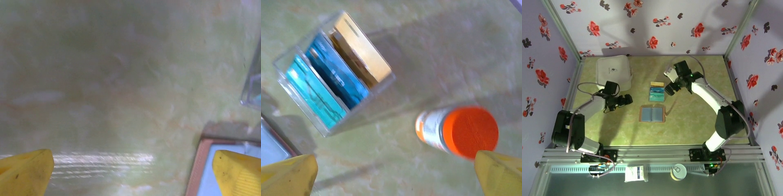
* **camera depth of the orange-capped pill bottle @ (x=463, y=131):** 5.9 inches.
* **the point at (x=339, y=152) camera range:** 8.9 inches.
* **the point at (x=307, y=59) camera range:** 7.2 inches.
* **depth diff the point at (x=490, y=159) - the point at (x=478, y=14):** -8.6 inches.
